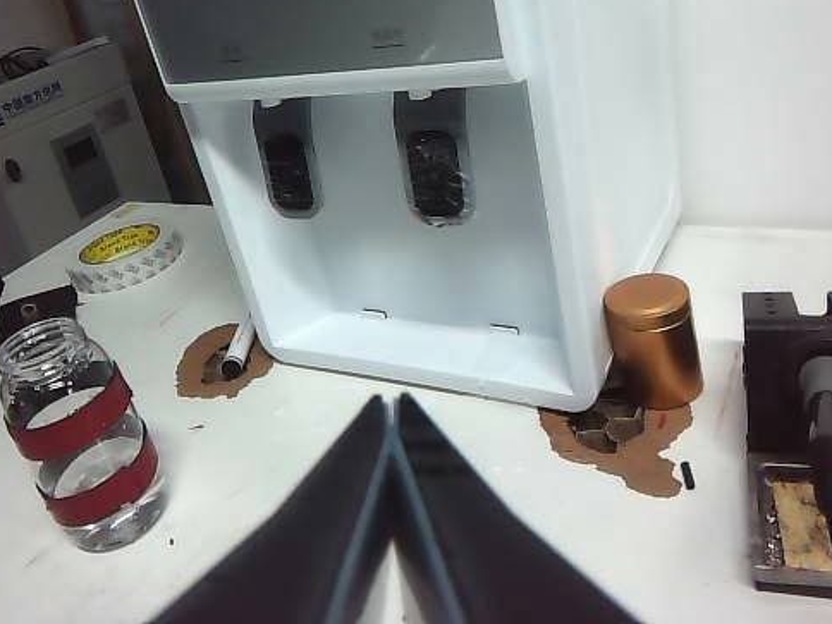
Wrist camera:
distance camera to the bottle located at (x=78, y=427)	16.2in
longest side of the bottle located at (x=78, y=427)	5.4in
